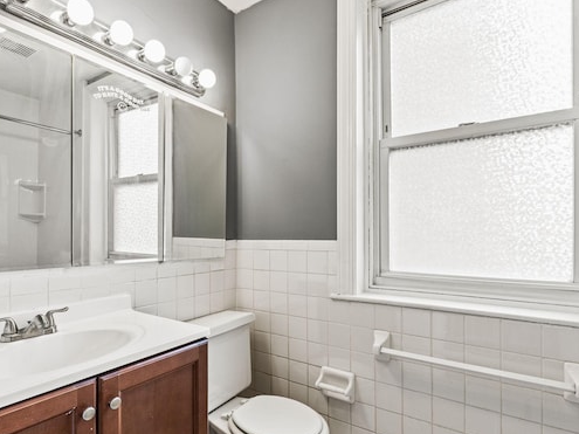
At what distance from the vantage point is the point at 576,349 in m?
1.28

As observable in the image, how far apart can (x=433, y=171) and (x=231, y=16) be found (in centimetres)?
142

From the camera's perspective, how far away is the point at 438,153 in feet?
5.51

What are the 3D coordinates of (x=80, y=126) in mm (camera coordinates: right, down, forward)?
(-789, -339, 1305)

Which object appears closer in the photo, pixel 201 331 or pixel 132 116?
pixel 201 331

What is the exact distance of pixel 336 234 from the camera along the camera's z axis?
175 cm

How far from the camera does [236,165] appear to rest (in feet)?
6.82

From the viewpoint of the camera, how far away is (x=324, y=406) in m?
1.73

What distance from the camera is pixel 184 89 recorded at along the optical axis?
175cm

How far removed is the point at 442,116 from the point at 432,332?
93 cm

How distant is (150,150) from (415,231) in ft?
4.14

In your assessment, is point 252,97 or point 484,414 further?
point 252,97

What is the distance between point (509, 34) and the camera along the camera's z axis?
156cm

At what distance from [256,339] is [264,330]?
8 cm

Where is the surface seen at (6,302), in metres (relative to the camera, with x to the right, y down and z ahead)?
(-0.91, 0.28, 1.08)

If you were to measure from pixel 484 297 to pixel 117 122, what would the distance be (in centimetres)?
165

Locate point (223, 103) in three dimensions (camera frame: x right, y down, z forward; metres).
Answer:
(-0.37, -0.63, 2.03)

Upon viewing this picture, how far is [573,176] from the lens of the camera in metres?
1.42

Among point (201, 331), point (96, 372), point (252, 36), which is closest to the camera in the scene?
point (96, 372)

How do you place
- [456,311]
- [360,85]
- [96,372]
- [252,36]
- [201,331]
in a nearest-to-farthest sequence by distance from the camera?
1. [96,372]
2. [201,331]
3. [456,311]
4. [360,85]
5. [252,36]

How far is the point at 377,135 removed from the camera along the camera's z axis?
1.80m

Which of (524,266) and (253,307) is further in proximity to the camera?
(253,307)

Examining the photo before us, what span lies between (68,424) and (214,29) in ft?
6.29
